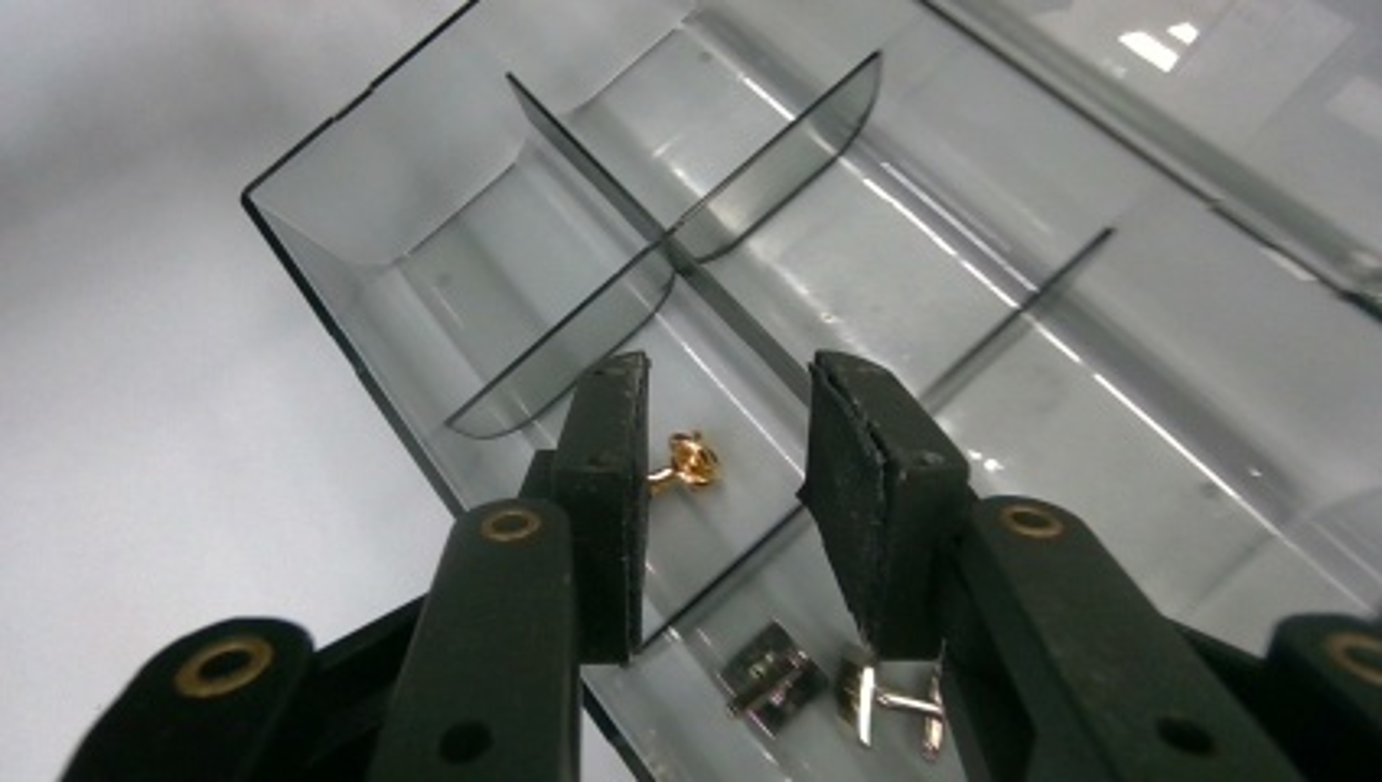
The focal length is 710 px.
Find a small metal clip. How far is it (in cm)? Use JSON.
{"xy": [774, 679], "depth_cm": 14.0}
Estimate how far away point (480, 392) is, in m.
0.161
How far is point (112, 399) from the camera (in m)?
0.196
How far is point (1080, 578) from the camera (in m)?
0.061
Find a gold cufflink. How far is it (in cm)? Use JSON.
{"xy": [692, 470], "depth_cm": 15.1}
